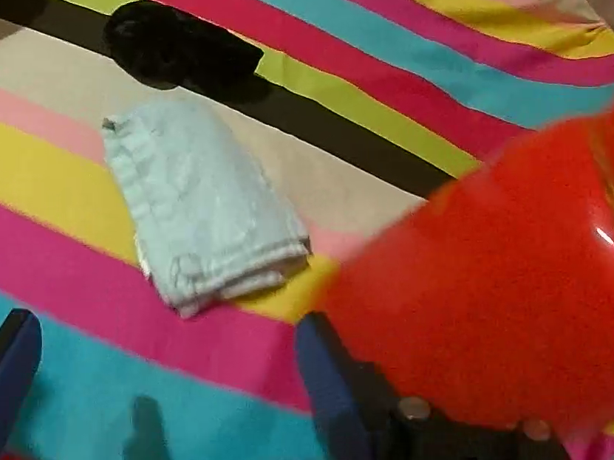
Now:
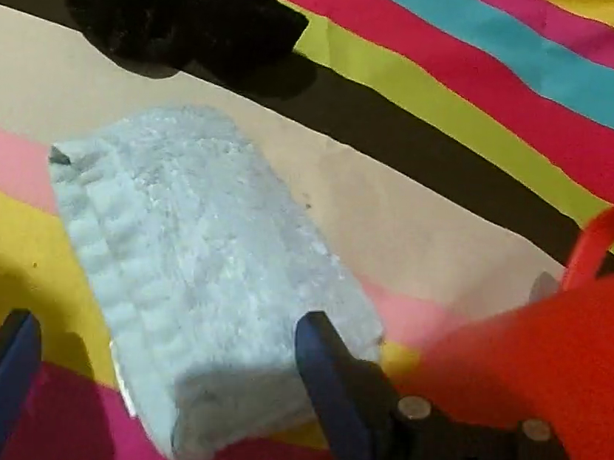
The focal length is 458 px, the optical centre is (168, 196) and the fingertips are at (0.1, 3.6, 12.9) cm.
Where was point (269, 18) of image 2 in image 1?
[236, 51]
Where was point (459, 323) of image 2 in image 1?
[373, 245]
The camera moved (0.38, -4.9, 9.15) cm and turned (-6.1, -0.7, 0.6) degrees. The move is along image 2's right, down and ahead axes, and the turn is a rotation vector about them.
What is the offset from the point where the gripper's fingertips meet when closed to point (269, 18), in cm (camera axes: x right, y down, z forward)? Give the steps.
Match in image 1: (236, 51)
Lens distortion: too large to triangulate
Depth ≈ 17.6 cm
Right of the camera ≈ 4.2 cm
Down from the camera ≈ -7.4 cm
From the fingertips = (right, down, depth) - fingertips = (4.2, -7.4, 17.6) - (0.1, 3.6, 12.9) = (4.1, -11.0, 4.7) cm
If I closed now, would that point be between the fingertips? no
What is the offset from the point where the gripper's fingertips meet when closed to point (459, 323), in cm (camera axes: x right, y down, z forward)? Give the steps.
Match in image 1: (373, 245)
Lens distortion: too large to triangulate
Depth ≈ 16.6 cm
Right of the camera ≈ 12.8 cm
Down from the camera ≈ 5.6 cm
From the fingertips = (right, down, depth) - fingertips = (12.8, 5.6, 16.6) - (0.1, 3.6, 12.9) = (12.7, 2.0, 3.7) cm
If I closed now, would that point be between the fingertips? no
